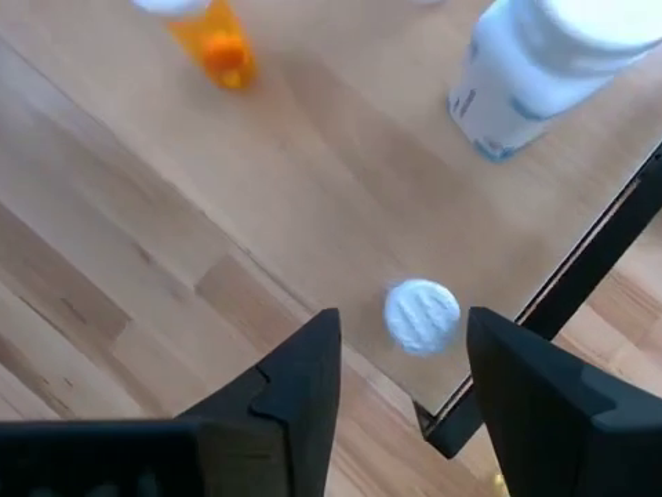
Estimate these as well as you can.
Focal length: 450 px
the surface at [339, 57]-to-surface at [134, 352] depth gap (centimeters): 15
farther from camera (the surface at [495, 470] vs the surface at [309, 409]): surface at [495, 470]
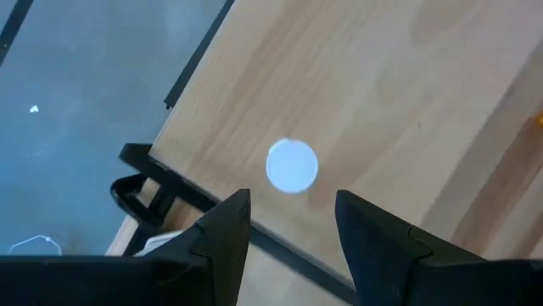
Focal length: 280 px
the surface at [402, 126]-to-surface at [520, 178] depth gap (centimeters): 13
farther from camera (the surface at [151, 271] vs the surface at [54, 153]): surface at [54, 153]
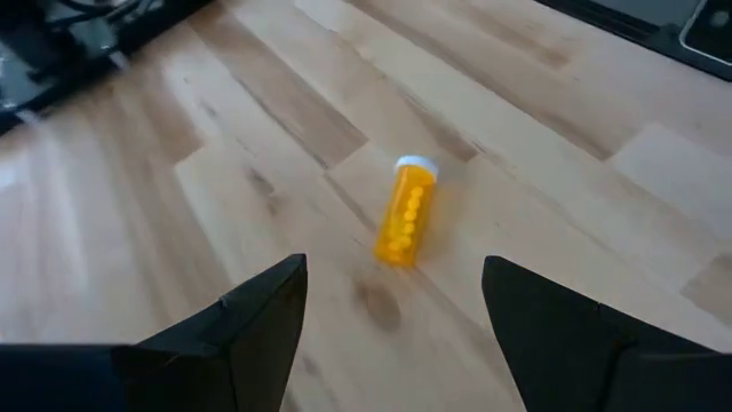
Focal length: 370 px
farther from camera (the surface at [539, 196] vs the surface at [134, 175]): surface at [134, 175]
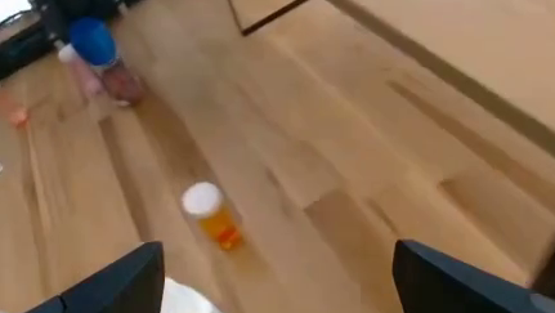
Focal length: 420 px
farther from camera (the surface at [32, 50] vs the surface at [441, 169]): surface at [32, 50]
